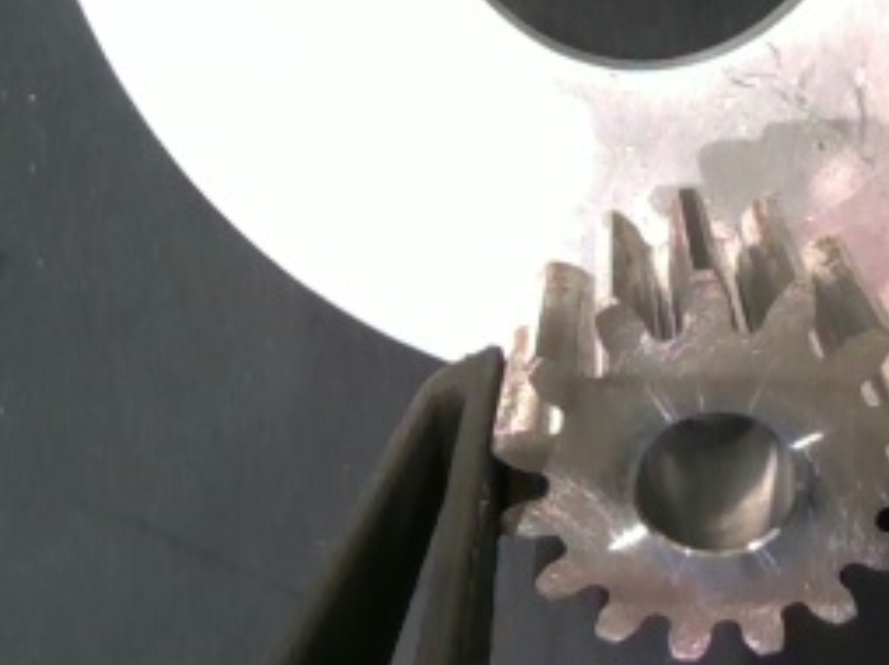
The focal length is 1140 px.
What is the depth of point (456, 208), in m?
0.146
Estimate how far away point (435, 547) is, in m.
0.092
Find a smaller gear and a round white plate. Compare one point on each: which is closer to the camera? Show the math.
Smaller gear: pixel (708, 481), depth ≈ 10.9 cm
Round white plate: pixel (327, 113), depth ≈ 14.0 cm
Comparison: 10.9 < 14.0
Closer: smaller gear
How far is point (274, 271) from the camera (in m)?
0.155
